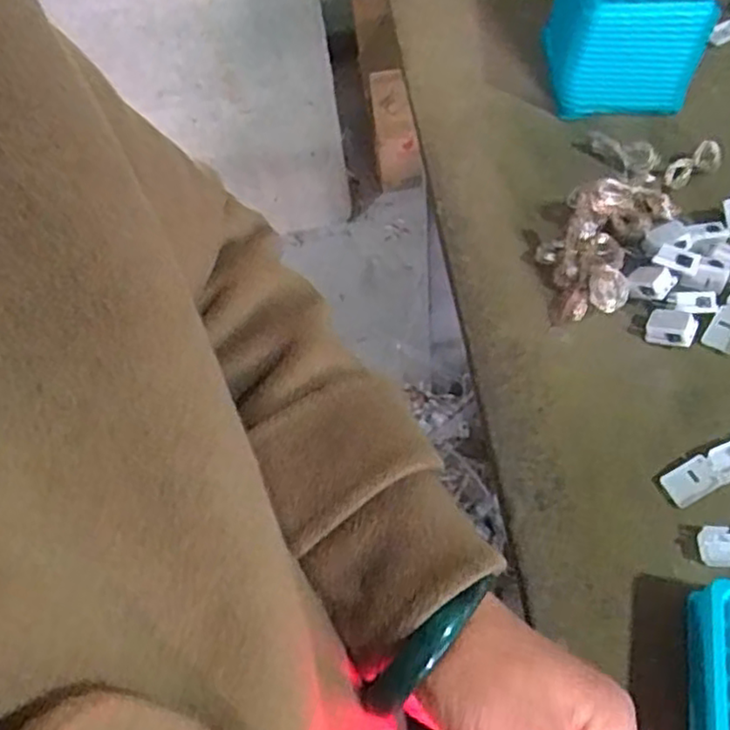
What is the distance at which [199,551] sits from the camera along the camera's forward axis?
194 millimetres

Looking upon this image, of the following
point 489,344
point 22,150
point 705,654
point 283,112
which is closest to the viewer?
point 22,150

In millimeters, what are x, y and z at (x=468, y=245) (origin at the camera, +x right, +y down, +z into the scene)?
(70, -80, 467)

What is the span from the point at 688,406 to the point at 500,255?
0.155 metres

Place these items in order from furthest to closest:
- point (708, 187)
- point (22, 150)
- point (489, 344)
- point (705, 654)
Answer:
point (708, 187)
point (489, 344)
point (705, 654)
point (22, 150)

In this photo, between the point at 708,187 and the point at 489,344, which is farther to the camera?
the point at 708,187

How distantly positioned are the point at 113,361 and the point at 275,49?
0.971 meters

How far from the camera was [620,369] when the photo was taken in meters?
0.408

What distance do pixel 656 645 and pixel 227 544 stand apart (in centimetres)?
23.6

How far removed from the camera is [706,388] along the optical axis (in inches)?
15.62

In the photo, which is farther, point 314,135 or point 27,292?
point 314,135

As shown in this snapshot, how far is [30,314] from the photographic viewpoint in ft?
0.561

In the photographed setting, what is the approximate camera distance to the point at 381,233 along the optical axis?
1390 mm

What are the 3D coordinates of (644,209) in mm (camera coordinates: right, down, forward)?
(181, -101, 445)

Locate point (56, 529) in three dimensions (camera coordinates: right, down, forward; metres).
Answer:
(-0.077, 0.041, 0.177)

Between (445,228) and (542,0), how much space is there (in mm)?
270

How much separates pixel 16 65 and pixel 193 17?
3.090 feet

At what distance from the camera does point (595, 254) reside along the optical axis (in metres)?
0.427

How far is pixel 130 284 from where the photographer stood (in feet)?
0.591

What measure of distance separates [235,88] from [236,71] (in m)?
0.028

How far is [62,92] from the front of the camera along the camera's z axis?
171 millimetres

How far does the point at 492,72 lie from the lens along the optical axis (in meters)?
0.570

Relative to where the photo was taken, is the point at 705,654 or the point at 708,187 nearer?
the point at 705,654
